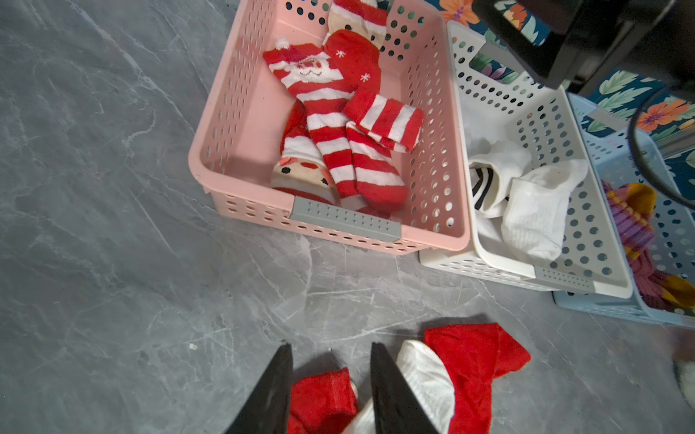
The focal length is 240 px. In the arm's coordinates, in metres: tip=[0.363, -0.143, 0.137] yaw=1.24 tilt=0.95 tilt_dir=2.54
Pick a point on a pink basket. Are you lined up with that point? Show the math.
Pink basket: at (247, 161)
Spot straight below the gripper: (284, 346)
Error right in the picture ≈ -0.052 m
Error up in the picture ≈ 0.154 m
Picture right, in the arm's axes = (cos(yaw), sin(yaw)) = (cos(1.24), sin(1.24)) = (0.325, 0.946)
Picture up, in the arm's axes = (-sin(yaw), cos(yaw)) = (-0.946, 0.325)
Move = error right × picture right + error up × picture up = -0.052 × (0.325, 0.946) + 0.154 × (-0.946, 0.325) = (-0.163, 0.001) m
Target = tip + move = (0.363, -0.143) + (-0.163, 0.001) = (0.200, -0.142) m
Distance to move = √((-0.163)² + 0.001²) = 0.163 m
Lined up (within 0.02 m)? 0.163 ≥ 0.02, so no
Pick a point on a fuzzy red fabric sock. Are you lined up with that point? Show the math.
Fuzzy red fabric sock: at (479, 351)
Spot straight below the gripper: (284, 346)
Error right in the picture ≈ 0.191 m
Error up in the picture ≈ -0.006 m
Picture right, in the arm's axes = (cos(yaw), sin(yaw)) = (cos(1.24), sin(1.24)) = (0.325, 0.946)
Picture up, in the arm's axes = (-sin(yaw), cos(yaw)) = (-0.946, 0.325)
Move = error right × picture right + error up × picture up = 0.191 × (0.325, 0.946) + (-0.006) × (-0.946, 0.325) = (0.068, 0.179) m
Target = tip + move = (0.363, -0.143) + (0.068, 0.179) = (0.431, 0.036) m
Distance to move = √(0.068² + 0.179²) = 0.191 m
Lined up (within 0.02 m)? 0.191 ≥ 0.02, so no
